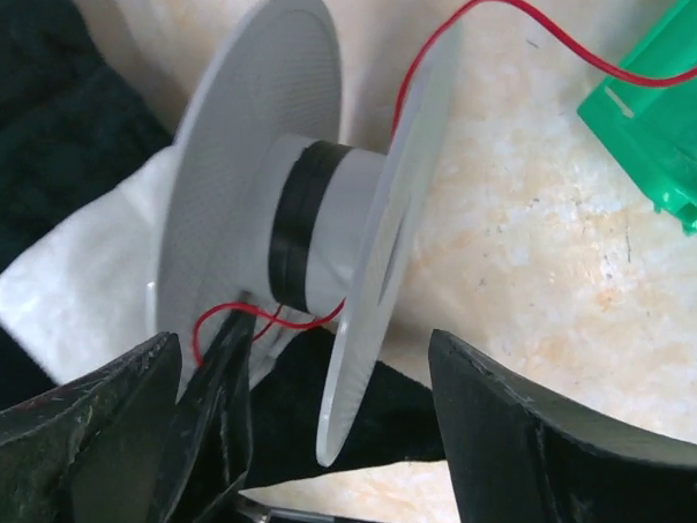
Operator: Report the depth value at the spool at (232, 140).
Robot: ~0.180 m.
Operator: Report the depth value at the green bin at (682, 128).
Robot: ~0.253 m.
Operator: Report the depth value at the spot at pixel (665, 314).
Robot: ~0.292 m.
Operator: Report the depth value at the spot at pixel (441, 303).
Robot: ~0.352 m.
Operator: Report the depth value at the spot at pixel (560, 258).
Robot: ~0.305 m.
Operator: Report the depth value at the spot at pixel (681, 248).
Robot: ~0.275 m.
